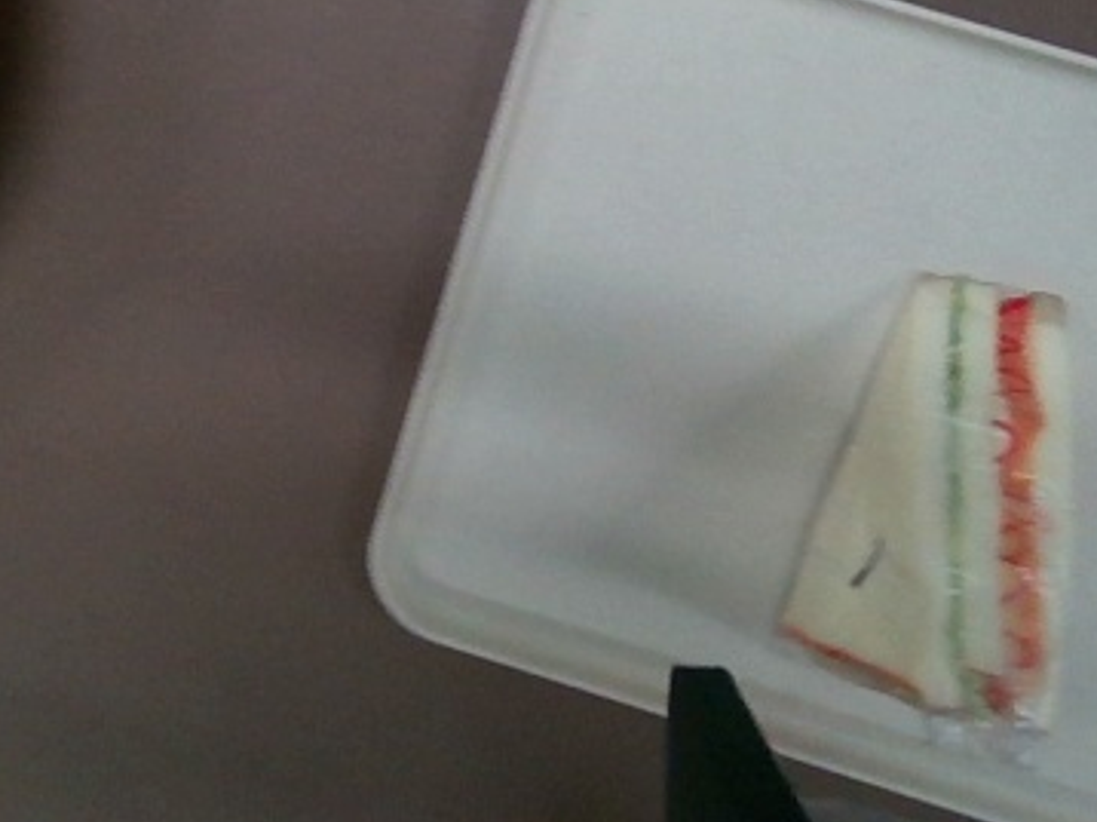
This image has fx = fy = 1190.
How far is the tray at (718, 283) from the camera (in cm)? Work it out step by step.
Actual size ≈ 27.0 cm
Opposite edges: (858, 781), (1069, 54)
Size in pixels = √((1069 - 858)² + (781 - 54)²) = 757 px
Depth = focal length × actual size / size in pixels = 1190 × 27.0 / 757 = 42.4 cm
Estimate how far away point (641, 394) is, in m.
0.425
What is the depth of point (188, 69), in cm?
42.4
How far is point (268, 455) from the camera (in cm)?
45.0
